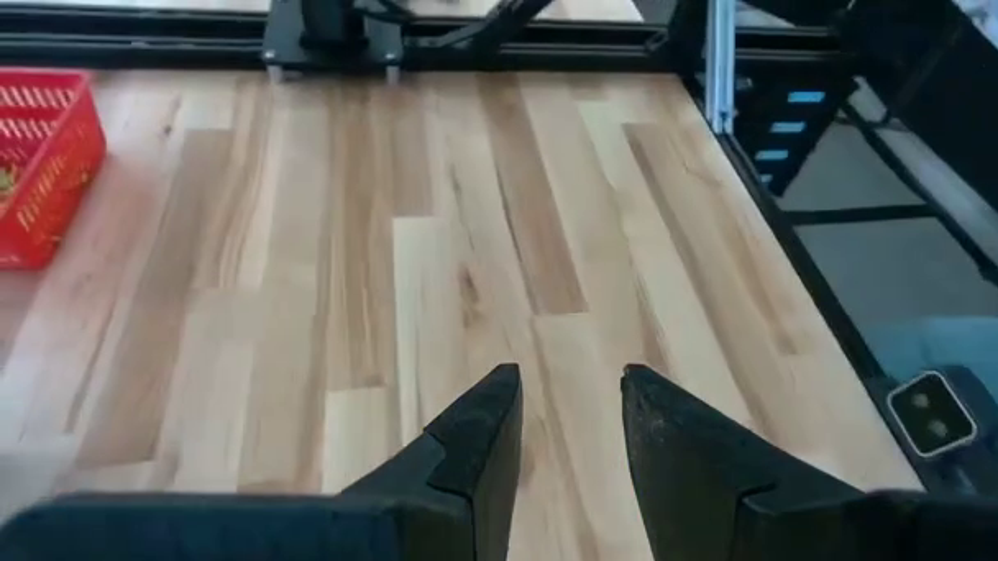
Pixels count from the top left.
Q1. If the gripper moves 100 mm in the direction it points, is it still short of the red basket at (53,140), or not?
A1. yes

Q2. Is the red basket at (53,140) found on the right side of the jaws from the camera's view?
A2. no

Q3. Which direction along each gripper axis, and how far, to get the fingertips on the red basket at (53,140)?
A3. 324 mm to the left, 36 mm up, 264 mm forward

